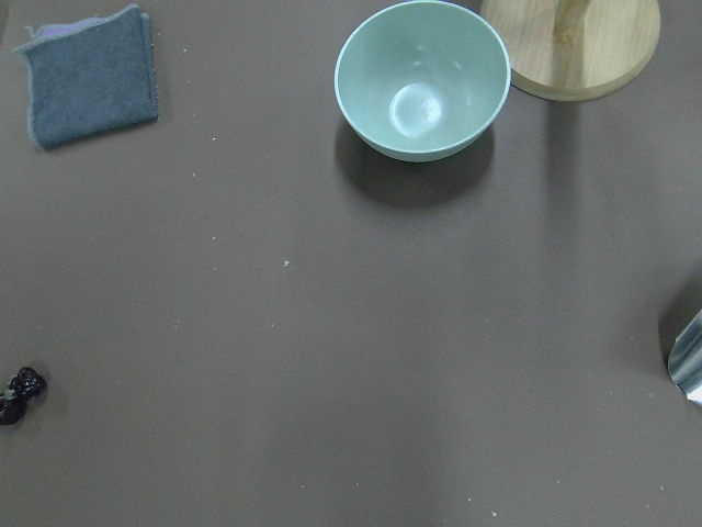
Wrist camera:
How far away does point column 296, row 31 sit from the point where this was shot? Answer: I'd estimate 47.9 centimetres.
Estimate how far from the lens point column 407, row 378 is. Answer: It's 39.4 centimetres away.
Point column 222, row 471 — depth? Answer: About 39.5 centimetres.
